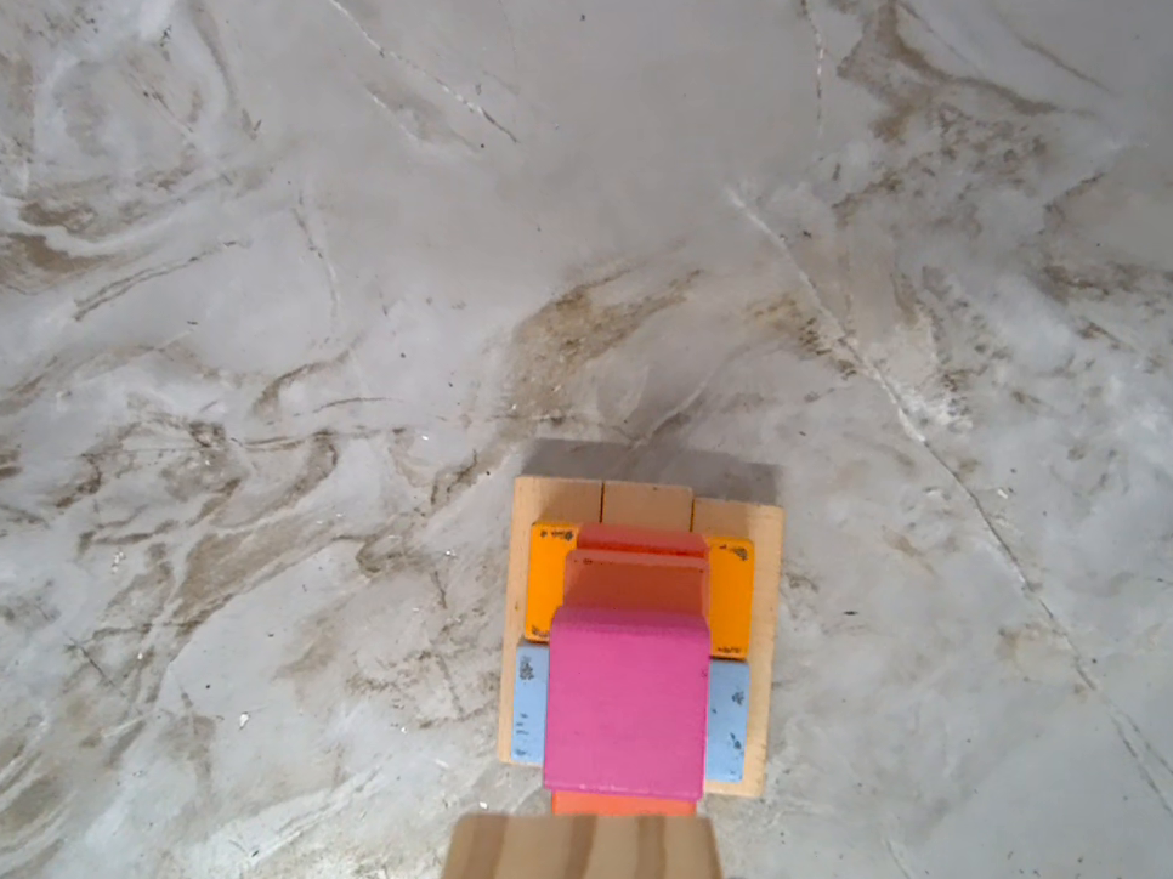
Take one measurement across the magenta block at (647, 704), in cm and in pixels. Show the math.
Actual span ≈ 2.8 cm
Opposite edges: (549, 698), (705, 708)
Apparent span = √((705 − 549)² + (708 − 698)²) = 156 px
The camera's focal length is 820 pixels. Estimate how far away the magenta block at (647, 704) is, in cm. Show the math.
Depth = focal length × actual span / apparent span = 820 × 2.8 / 156 = 14.7 cm
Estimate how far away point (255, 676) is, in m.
0.247
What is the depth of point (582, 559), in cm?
16.4
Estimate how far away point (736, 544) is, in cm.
20.8
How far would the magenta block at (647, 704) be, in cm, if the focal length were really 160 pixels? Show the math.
Depth = focal length × actual span / apparent span = 160 × 2.8 / 156 = 2.9 cm
